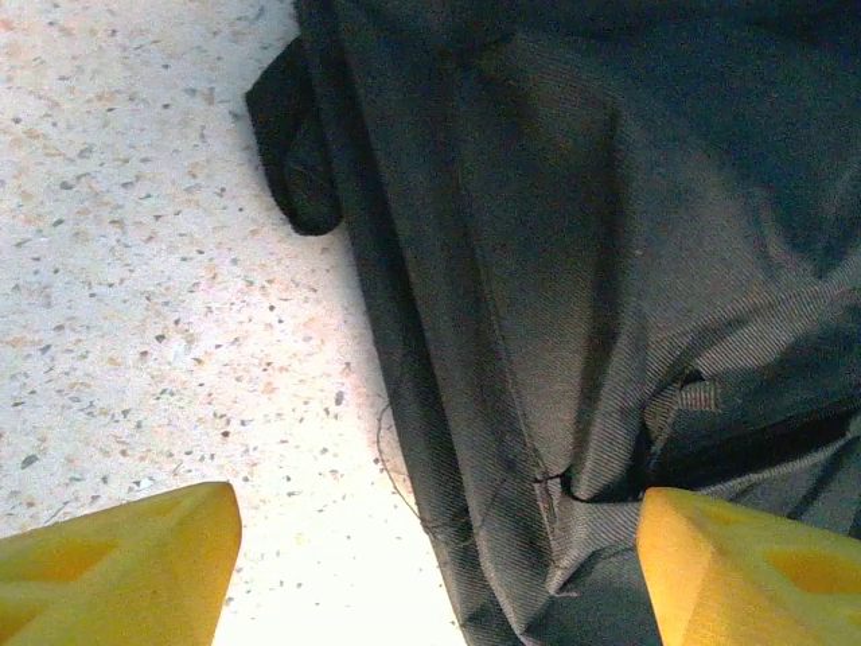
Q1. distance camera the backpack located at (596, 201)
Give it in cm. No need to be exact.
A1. ~14 cm

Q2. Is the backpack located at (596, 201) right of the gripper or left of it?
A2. right

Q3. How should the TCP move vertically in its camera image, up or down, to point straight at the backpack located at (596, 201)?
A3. up

